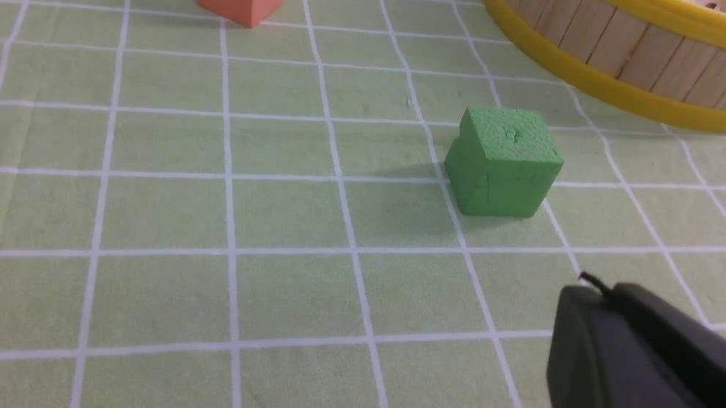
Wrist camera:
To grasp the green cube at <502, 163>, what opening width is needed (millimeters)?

51 millimeters

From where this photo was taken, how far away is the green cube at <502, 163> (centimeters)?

26.5 centimeters

